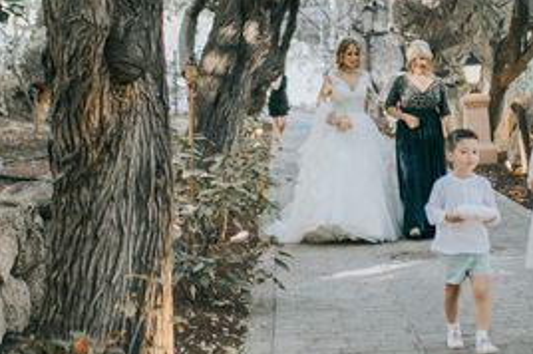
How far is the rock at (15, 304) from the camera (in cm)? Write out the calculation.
Edges: (13, 277), (19, 331)
True size ≈ 34.3 cm
Size in pixels = √((19 - 13)² + (331 - 277)²) = 54 px
Focal length ≈ 1230 px
Depth = focal length · true size / size in pixels = 1230 · 34.3 / 54 = 781.3 cm
